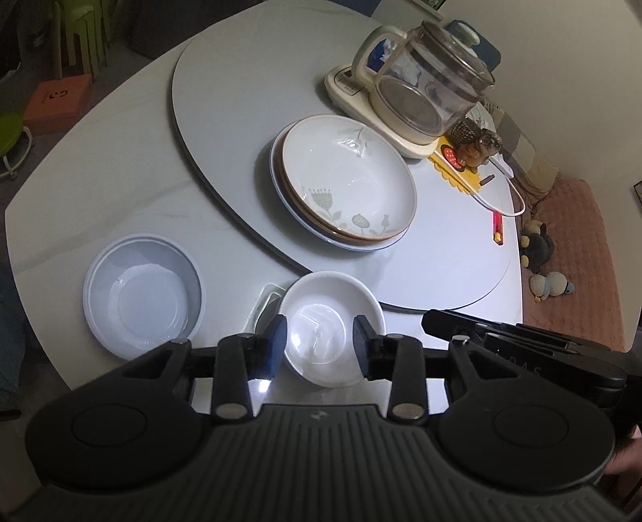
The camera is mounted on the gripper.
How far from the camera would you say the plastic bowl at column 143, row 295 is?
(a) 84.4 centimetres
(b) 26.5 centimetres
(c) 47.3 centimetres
(b)
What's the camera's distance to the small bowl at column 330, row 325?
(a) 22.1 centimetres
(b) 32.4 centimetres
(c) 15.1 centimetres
(b)
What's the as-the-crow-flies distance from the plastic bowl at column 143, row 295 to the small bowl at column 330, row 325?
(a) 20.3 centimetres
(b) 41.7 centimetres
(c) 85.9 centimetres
(a)
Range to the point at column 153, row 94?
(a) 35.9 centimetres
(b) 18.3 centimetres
(a)
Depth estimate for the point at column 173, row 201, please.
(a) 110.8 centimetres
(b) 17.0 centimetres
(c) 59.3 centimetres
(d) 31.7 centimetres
(d)
